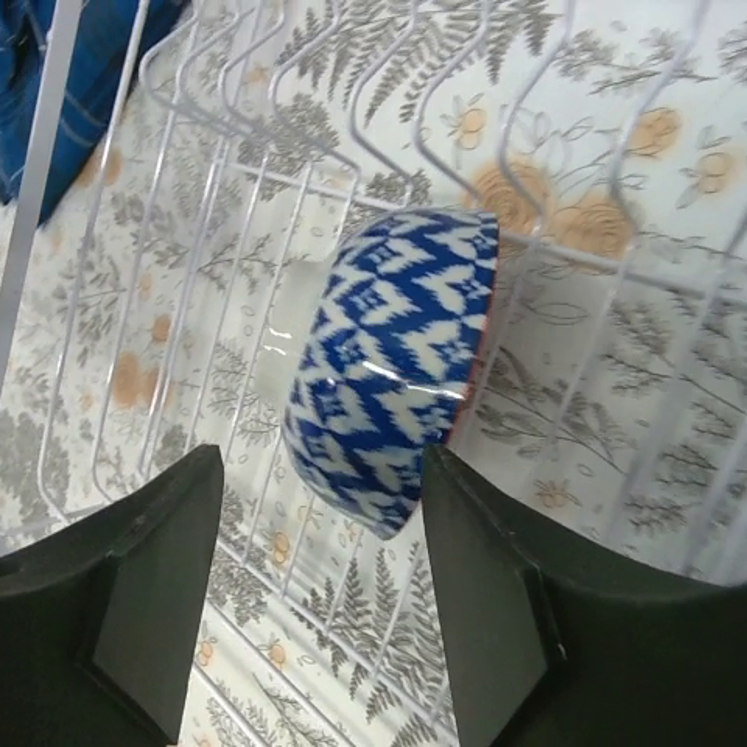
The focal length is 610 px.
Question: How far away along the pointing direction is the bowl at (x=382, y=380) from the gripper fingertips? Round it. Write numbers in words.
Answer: two centimetres

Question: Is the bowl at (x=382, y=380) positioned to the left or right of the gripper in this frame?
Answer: right

